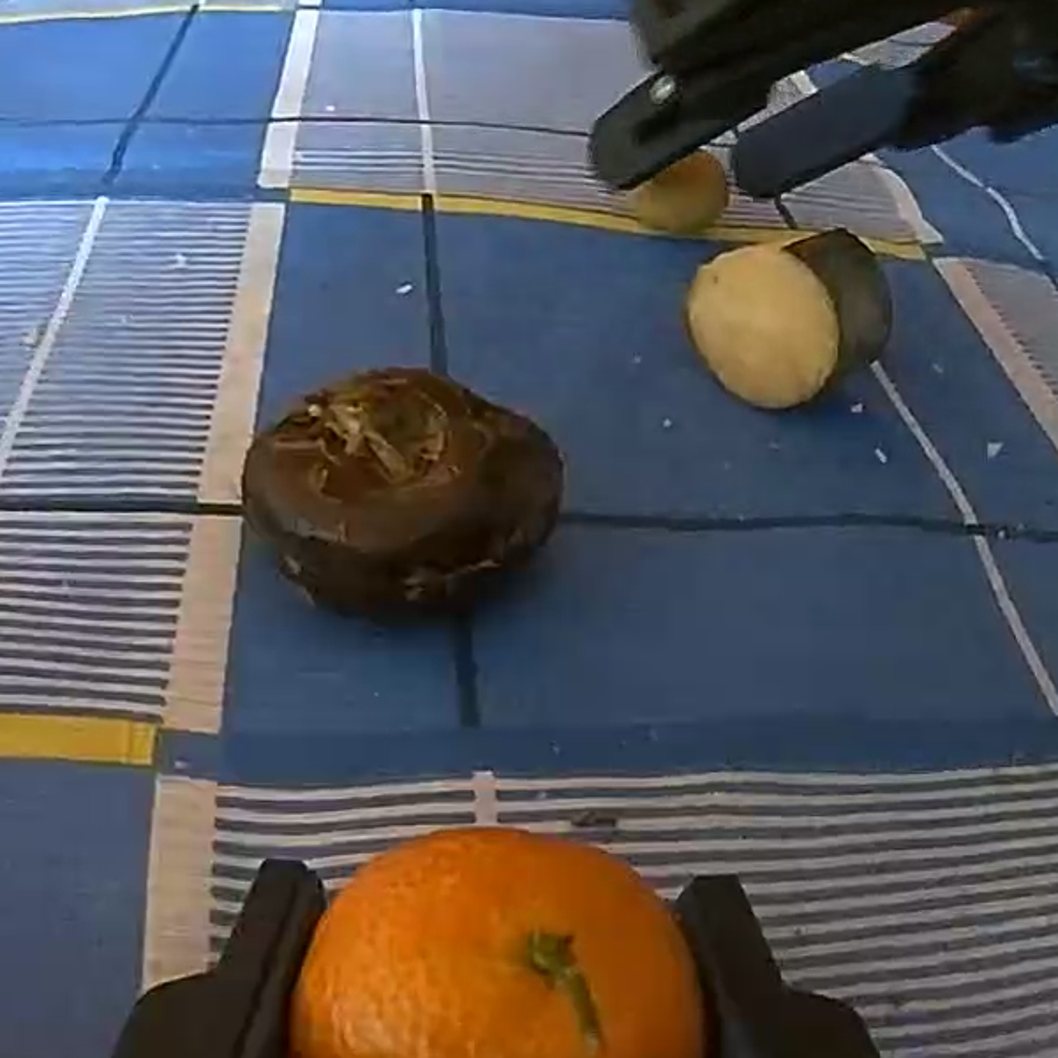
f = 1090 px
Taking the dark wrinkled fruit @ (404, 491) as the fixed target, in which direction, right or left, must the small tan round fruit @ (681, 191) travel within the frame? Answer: left
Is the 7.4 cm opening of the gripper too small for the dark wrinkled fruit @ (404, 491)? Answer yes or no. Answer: no
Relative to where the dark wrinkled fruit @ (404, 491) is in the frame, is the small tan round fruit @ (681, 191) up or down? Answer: up
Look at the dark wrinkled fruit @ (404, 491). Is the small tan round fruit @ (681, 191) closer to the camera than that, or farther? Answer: farther
